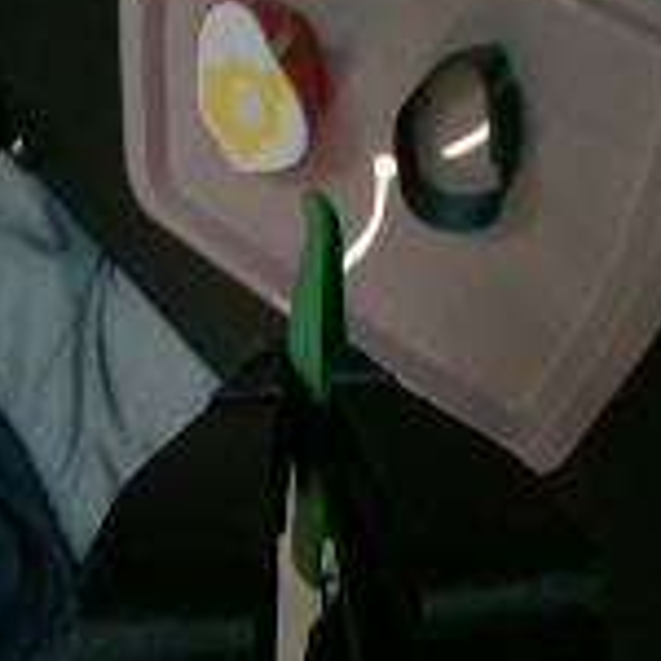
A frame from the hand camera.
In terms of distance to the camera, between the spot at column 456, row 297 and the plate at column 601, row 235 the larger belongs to the spot at column 456, row 297.
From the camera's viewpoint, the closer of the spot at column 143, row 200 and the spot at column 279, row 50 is the spot at column 279, row 50.
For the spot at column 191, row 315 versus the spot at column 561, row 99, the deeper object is the spot at column 191, row 315.
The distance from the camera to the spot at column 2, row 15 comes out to 354 mm.
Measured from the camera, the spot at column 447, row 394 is 302 mm away.
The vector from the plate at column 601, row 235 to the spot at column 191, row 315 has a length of 211 mm.
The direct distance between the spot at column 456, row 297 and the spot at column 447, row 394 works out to 35 mm.
